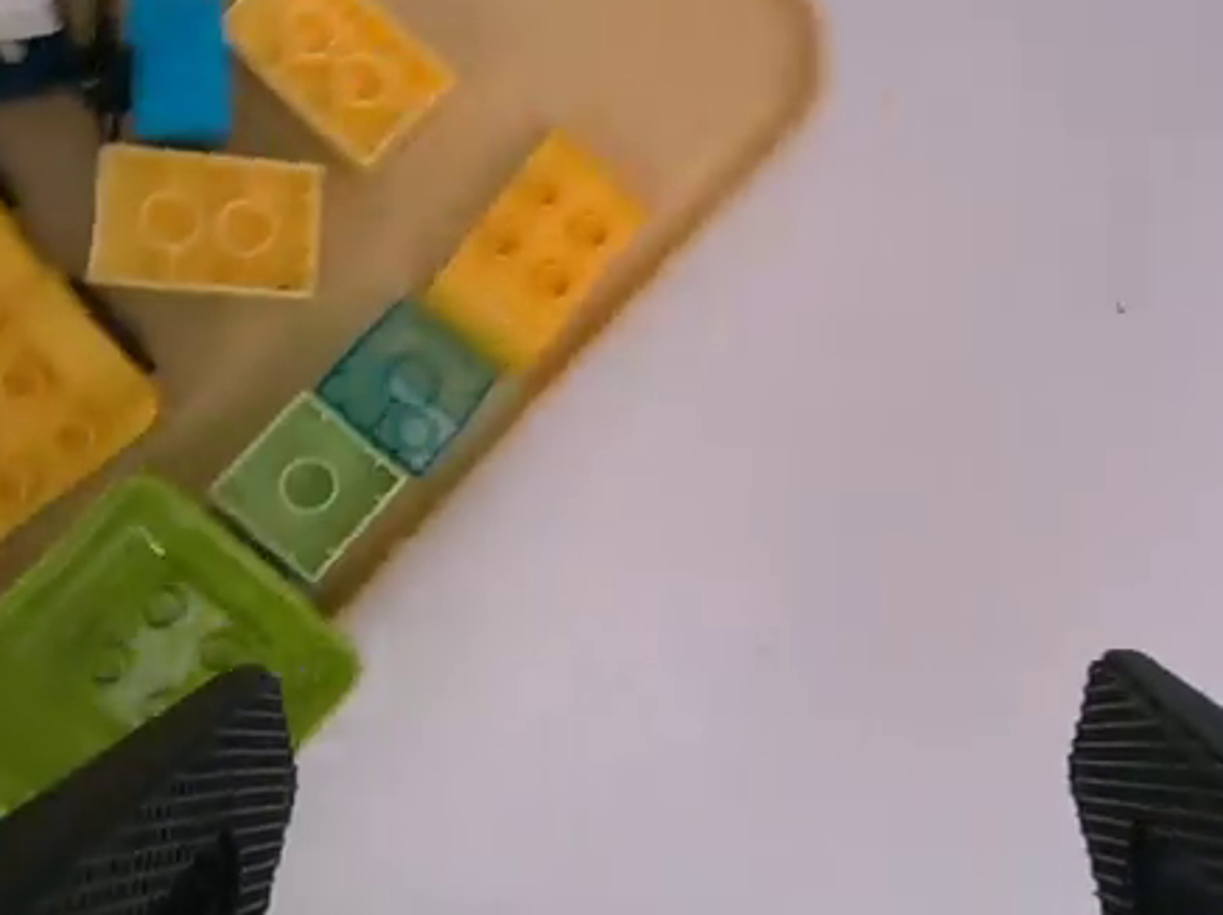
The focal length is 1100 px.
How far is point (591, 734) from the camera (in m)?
0.291
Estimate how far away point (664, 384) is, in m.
0.306
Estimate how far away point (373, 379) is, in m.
0.255
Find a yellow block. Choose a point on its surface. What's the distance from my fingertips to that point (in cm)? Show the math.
Where the fingertips would meet: at (687, 720), depth ≈ 9.5 cm
Yellow block: at (312, 34), depth ≈ 26.7 cm
Ahead = object depth − fingertip depth = 26.7 − 9.5 = 17.2 cm
Right of the fingertips ≈ -9.1 cm
Down from the fingertips ≈ -10.5 cm
Total distance = √(ahead² + right² + down²) = √(17.2² + (-9.1)² + (-10.5)²) = 22.1 cm
